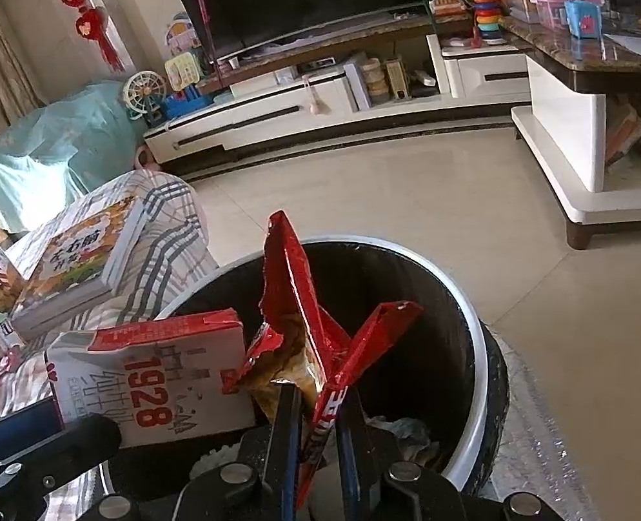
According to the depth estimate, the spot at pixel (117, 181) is 0.641m from the camera.
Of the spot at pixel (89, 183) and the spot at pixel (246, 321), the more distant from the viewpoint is the spot at pixel (89, 183).
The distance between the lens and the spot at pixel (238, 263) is 0.262m.
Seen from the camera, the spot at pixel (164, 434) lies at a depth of 0.145m.
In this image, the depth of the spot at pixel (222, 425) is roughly 0.153m.
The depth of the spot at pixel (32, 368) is 0.285m.
